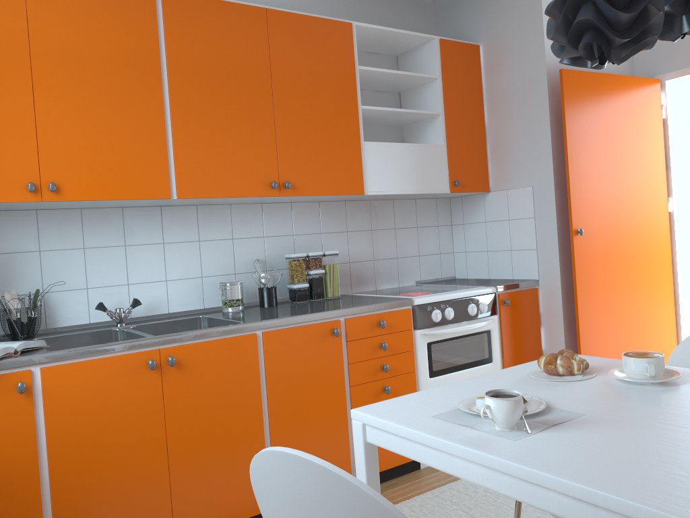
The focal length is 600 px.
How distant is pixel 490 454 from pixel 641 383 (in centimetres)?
62

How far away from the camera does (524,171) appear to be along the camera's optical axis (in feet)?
11.6

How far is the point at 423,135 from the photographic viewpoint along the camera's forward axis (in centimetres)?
369

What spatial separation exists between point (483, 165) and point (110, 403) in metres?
2.59

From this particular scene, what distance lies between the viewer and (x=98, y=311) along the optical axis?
2.79 meters

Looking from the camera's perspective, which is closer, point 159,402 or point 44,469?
point 44,469

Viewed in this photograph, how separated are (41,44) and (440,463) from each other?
2.17 m

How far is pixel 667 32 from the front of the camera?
1.14 m

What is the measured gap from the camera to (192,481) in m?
2.32

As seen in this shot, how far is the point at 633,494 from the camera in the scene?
34.3 inches

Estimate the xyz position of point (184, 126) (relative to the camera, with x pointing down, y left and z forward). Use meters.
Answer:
(-0.56, 0.64, 2.66)

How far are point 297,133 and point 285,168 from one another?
196 millimetres

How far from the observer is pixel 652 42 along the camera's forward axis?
0.93m

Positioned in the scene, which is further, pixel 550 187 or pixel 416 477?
pixel 550 187

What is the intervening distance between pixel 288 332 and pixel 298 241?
0.91m

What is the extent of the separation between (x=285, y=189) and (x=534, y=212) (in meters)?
1.53

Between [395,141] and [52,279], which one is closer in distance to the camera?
[52,279]

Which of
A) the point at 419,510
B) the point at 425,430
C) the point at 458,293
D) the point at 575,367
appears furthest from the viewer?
the point at 458,293

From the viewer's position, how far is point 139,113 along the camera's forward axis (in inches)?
101

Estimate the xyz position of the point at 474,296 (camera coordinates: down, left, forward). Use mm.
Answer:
(237, -793, 3209)

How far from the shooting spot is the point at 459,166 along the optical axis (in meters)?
3.61

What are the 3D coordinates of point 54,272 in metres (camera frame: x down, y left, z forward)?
(0.09, 1.22, 2.69)

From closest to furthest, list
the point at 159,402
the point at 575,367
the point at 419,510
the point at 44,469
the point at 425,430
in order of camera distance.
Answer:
the point at 425,430
the point at 575,367
the point at 44,469
the point at 159,402
the point at 419,510
